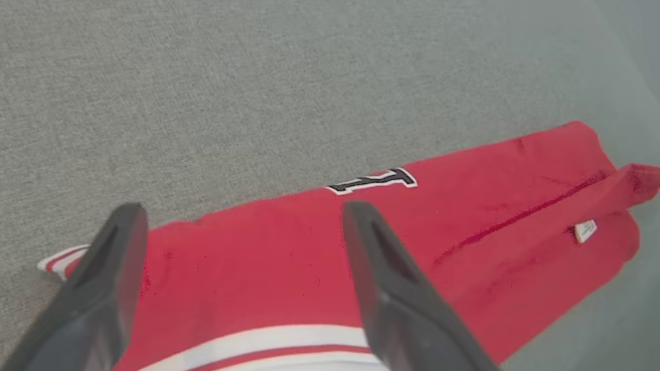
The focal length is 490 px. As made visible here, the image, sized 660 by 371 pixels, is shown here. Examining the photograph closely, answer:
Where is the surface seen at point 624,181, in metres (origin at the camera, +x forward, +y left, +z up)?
(0.410, -0.223, 0.003)

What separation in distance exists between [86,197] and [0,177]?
3.7 cm

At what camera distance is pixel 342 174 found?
299 mm

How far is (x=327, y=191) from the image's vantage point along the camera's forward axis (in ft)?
0.91

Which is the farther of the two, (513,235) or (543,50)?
(543,50)

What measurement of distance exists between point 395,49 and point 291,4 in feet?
0.28

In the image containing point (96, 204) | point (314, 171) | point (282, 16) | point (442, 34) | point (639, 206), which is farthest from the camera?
point (639, 206)

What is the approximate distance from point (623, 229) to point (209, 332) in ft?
1.19

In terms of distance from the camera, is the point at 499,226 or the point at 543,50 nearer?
the point at 499,226

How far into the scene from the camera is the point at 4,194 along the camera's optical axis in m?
0.20

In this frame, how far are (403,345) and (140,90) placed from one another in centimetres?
21.7

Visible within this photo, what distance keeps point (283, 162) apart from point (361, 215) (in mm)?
183

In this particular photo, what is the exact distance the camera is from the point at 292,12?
12.95 inches

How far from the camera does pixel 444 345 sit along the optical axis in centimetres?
7.2

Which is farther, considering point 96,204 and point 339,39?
point 339,39

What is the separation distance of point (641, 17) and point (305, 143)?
1155 millimetres

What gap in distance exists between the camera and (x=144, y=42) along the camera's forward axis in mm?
261

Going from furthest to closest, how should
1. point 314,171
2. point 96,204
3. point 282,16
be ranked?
point 282,16 → point 314,171 → point 96,204

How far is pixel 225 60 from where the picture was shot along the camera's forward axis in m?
0.28

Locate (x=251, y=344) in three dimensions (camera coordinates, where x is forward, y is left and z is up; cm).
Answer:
(21.8, 3.5, -7.1)

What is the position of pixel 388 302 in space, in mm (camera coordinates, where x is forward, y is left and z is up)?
(80, -9, -18)

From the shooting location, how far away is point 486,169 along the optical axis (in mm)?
356

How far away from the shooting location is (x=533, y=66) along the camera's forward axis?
0.46 m
